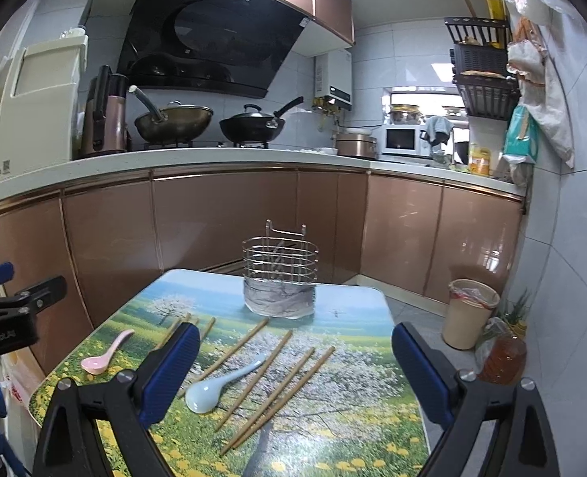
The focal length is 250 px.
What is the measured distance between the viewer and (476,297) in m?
0.86

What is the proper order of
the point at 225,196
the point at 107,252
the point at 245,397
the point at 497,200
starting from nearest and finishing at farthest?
the point at 245,397
the point at 107,252
the point at 225,196
the point at 497,200

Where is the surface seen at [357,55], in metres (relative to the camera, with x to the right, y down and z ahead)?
(0.546, -1.617, 1.672)

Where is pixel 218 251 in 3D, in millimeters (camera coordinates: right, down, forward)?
(-243, 40, 774)

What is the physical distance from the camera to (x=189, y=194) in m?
0.66

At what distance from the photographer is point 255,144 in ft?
3.69

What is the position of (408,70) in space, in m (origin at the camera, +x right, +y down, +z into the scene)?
(0.888, -1.336, 1.452)

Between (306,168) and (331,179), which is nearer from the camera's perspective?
(306,168)

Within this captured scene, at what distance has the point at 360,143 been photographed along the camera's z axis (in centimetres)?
163.7

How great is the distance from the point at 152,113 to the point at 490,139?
6.109ft

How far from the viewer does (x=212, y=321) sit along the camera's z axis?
0.44m

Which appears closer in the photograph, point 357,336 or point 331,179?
point 357,336

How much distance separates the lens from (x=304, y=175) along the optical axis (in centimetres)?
98.1

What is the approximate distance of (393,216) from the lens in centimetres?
129.9

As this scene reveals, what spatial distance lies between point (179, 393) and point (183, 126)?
0.83 metres

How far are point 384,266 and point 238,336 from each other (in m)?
1.18

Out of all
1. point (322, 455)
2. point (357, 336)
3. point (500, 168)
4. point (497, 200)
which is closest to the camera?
point (322, 455)

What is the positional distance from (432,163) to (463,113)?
1.721ft

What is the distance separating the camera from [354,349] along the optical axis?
1.253 feet

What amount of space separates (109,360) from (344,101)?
79.58 inches

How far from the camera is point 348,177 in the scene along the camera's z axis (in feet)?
3.97

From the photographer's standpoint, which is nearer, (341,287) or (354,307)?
(354,307)

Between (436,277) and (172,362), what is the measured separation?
1376 mm
